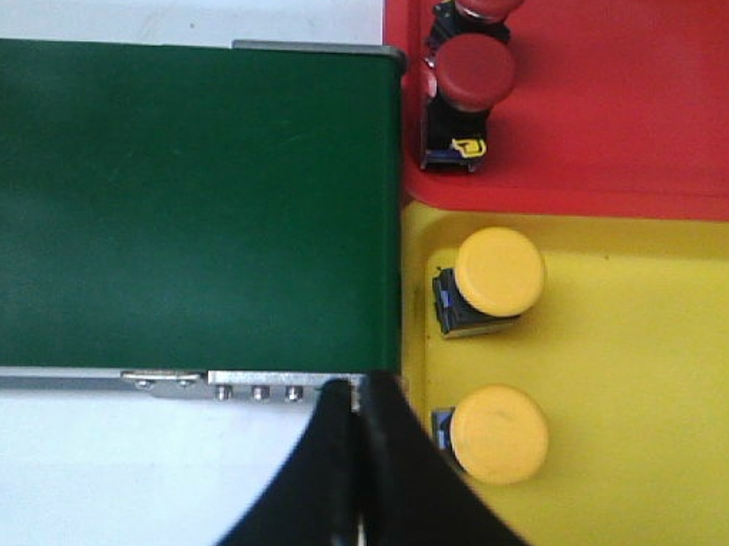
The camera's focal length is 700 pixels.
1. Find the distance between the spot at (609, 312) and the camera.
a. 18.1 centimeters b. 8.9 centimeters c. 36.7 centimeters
c
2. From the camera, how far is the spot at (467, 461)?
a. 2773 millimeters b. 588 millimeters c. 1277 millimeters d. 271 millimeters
d
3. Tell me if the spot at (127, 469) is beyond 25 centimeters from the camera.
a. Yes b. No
a
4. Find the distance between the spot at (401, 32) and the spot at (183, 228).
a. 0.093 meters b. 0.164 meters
b
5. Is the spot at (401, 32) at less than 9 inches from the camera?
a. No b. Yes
a
